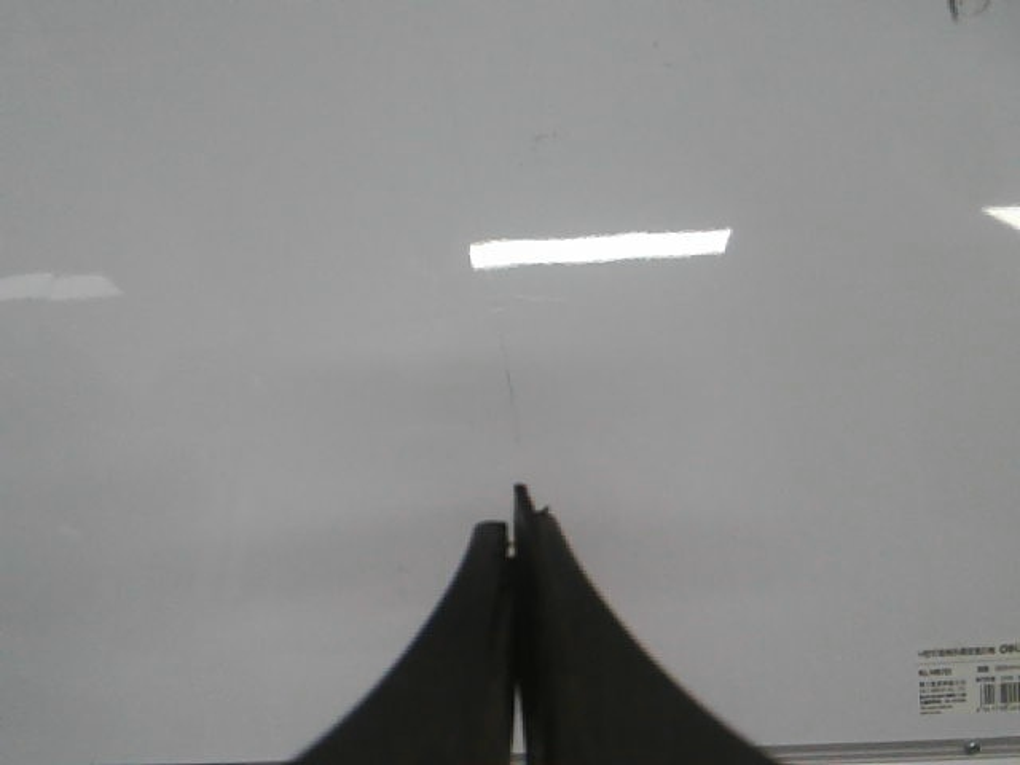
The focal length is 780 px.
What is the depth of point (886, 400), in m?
0.31
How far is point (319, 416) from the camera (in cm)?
32.1
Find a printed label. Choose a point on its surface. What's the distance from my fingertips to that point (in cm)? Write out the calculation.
Where the fingertips would meet: at (525, 579), depth ≈ 11.7 cm
Printed label: at (966, 670), depth ≈ 32.1 cm
Ahead = object depth − fingertip depth = 32.1 − 11.7 = 20.4 cm
Right of the fingertips ≈ 18.4 cm
Down from the fingertips ≈ 9.2 cm
Total distance = √(ahead² + right² + down²) = √(20.4² + 18.4² + 9.2²) = 29.0 cm
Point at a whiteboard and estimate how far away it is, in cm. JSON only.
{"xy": [239, 447], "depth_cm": 32.5}
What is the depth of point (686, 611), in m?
0.33
